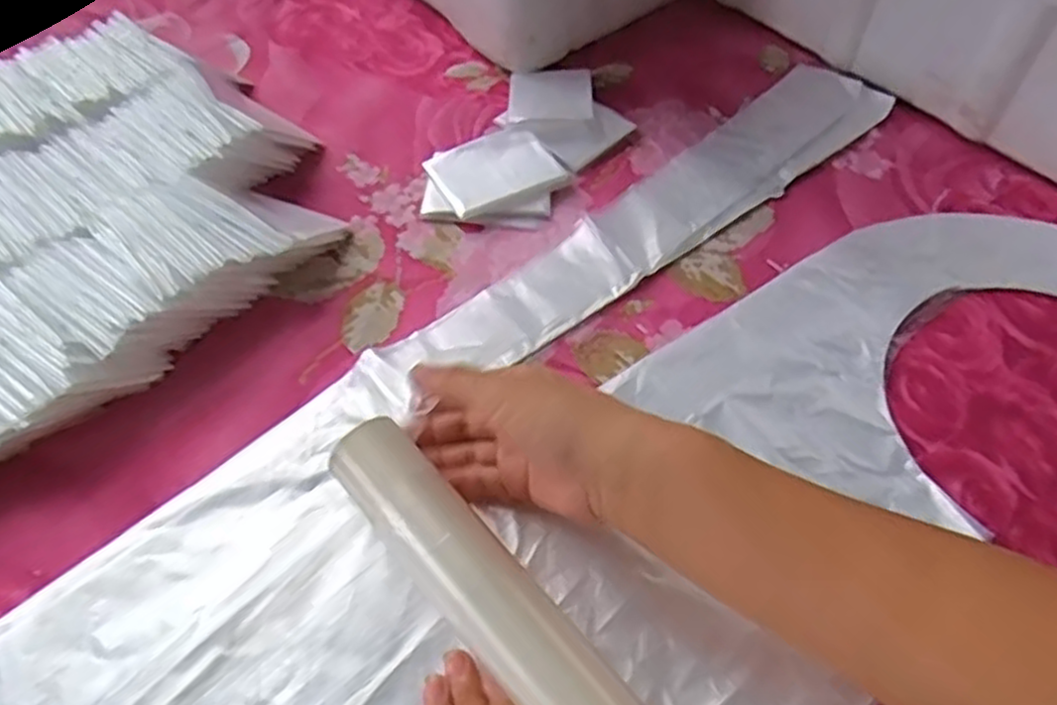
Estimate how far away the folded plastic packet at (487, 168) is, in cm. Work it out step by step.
Opposite edges: (427, 188), (572, 175)
Real size ≈ 10.2 cm
Size in pixels = sqrt((572 - 427)^2 + (188 - 175)^2) = 146 px
Focal length ≈ 760 px
Distance = focal length * real size / size in pixels = 760 * 10.2 / 146 = 53.1 cm
